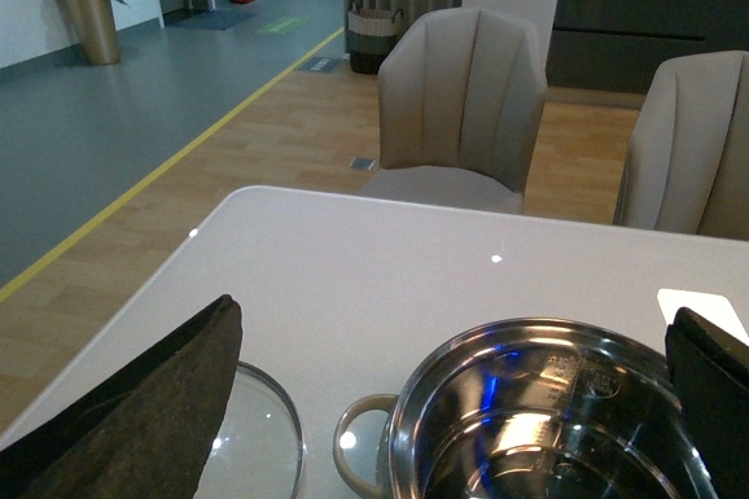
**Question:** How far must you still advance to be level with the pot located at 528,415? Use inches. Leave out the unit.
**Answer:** 7.5

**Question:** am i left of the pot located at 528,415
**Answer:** Yes

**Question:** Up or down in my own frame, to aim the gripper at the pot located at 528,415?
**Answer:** down

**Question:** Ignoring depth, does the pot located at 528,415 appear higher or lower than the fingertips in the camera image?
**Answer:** Lower

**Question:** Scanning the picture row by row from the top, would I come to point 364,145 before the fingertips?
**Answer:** Yes

